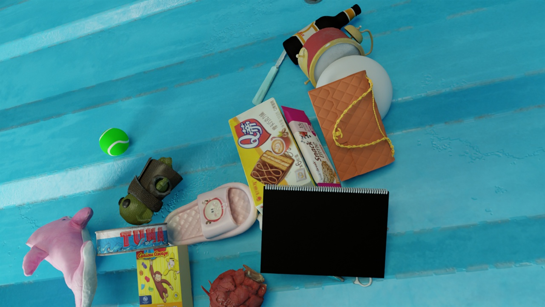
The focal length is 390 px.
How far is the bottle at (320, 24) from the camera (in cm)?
85.8
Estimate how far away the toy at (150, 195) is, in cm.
81.1
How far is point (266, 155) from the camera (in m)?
0.724
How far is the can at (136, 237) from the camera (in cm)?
74.1
